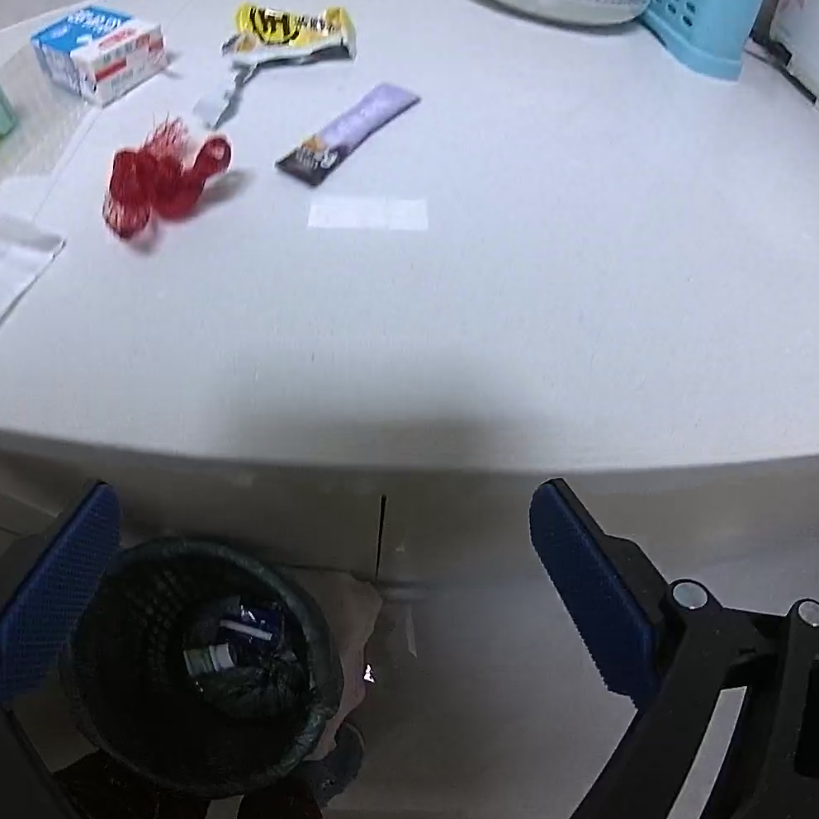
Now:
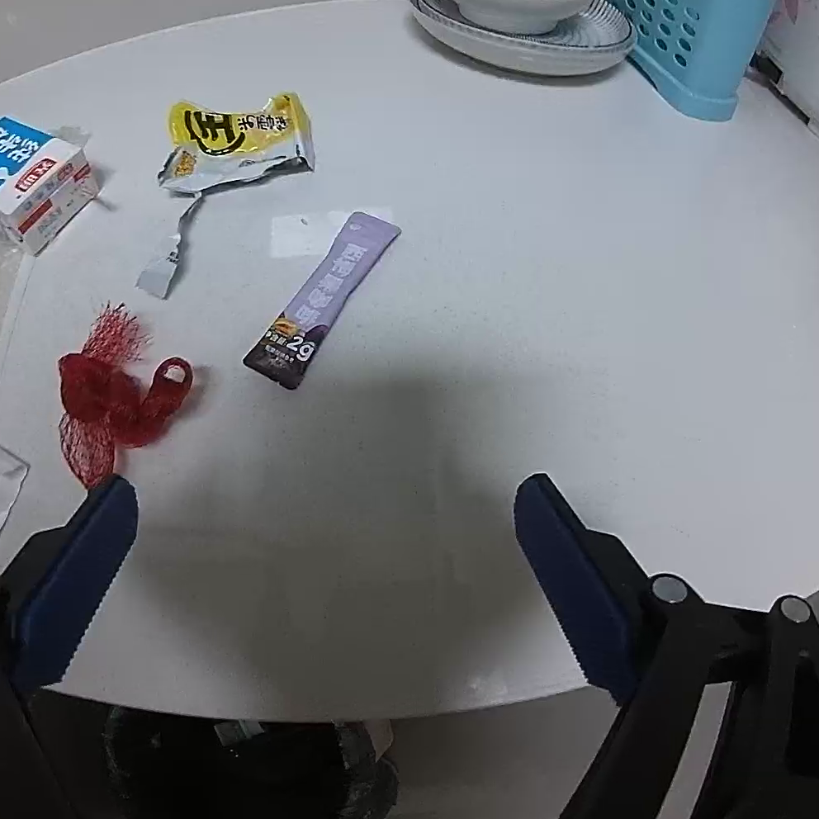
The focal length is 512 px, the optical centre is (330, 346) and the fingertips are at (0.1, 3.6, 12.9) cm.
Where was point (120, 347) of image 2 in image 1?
[171, 147]
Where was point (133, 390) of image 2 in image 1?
[178, 164]
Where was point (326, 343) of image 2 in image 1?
[347, 159]
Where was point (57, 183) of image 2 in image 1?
[134, 48]
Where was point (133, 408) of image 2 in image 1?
[175, 178]
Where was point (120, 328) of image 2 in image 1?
[173, 136]
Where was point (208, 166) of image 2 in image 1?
[265, 49]
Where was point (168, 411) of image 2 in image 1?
[207, 174]
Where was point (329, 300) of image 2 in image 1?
[353, 131]
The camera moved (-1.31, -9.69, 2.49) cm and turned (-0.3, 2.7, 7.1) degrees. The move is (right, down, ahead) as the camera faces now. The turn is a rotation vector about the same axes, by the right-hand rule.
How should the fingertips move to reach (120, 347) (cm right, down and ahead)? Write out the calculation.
Same point in image 1: (171, 147)
Lens distortion: too large to triangulate
Depth ≈ 22.7 cm
Right of the camera ≈ -9.9 cm
Down from the camera ≈ 0.1 cm
From the fingertips = (right, down, depth) − fingertips = (-9.9, 0.1, 22.7) − (0.1, 3.6, 12.9) = (-10.0, -3.5, 9.8) cm
Between the fingers? no
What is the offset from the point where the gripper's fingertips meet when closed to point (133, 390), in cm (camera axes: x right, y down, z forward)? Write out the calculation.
Same point in image 1: (178, 164)
Lens distortion: too large to triangulate
Depth ≈ 20.2 cm
Right of the camera ≈ -8.2 cm
Down from the camera ≈ 1.8 cm
From the fingertips = (right, down, depth) − fingertips = (-8.2, 1.8, 20.2) − (0.1, 3.6, 12.9) = (-8.3, -1.8, 7.3) cm
Between the fingers? no
